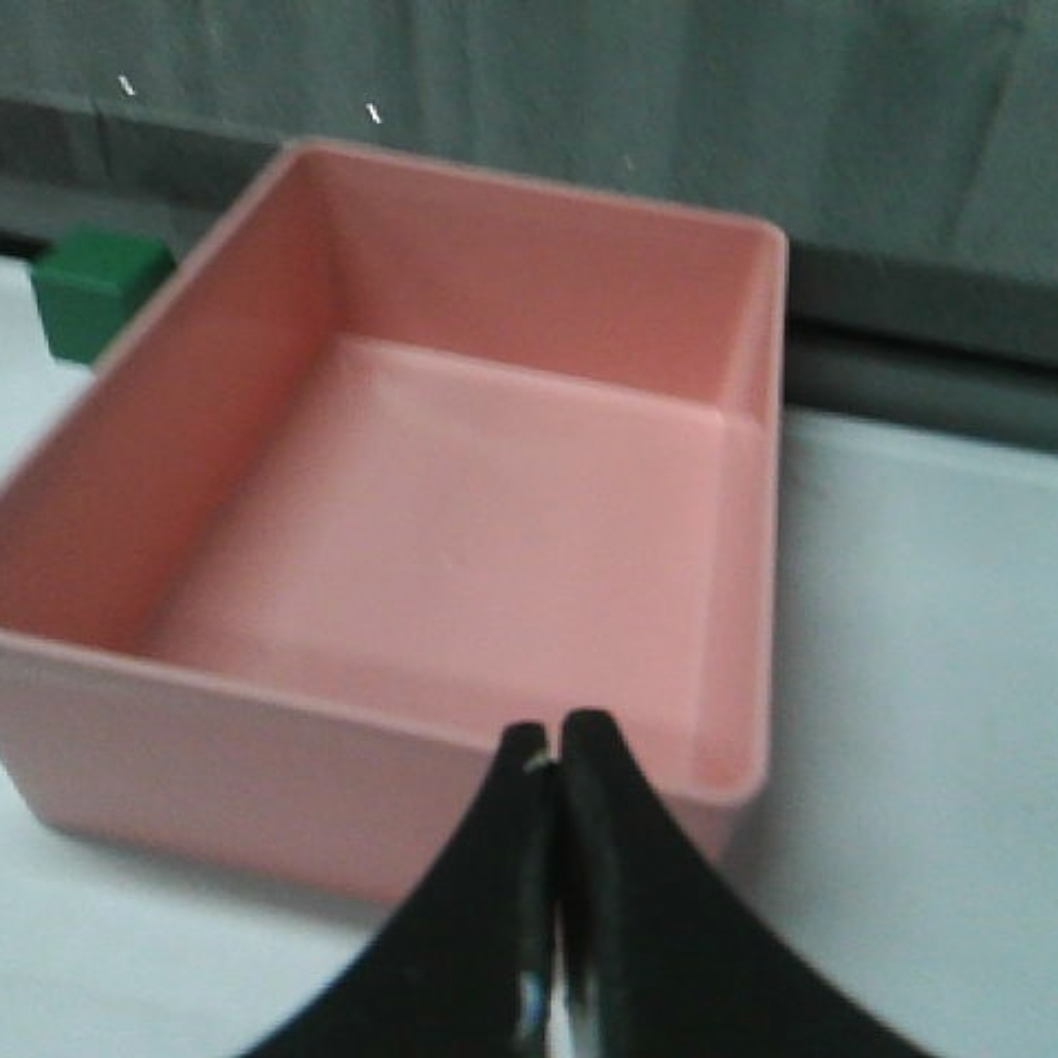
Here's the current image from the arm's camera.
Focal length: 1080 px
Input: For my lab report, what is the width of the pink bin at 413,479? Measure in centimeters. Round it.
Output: 24 centimeters
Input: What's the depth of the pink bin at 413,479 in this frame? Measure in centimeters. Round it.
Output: 51 centimeters
